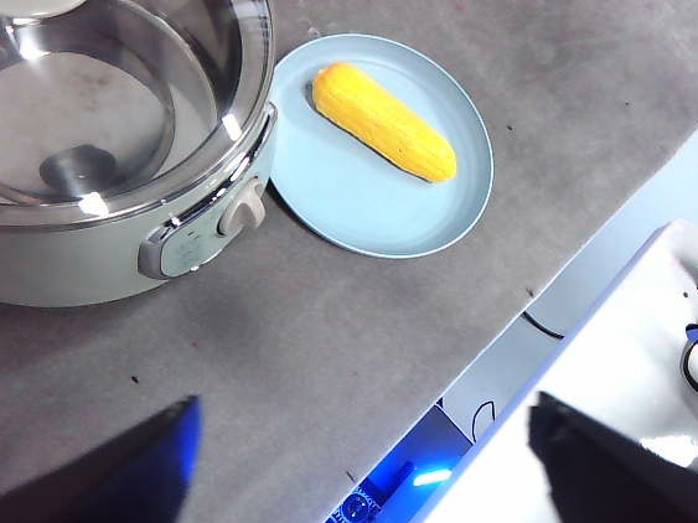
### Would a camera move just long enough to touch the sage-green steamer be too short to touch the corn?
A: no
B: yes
B

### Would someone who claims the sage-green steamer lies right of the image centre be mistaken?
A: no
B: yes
B

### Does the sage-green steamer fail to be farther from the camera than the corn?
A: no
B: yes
B

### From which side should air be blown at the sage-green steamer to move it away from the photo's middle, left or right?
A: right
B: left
A

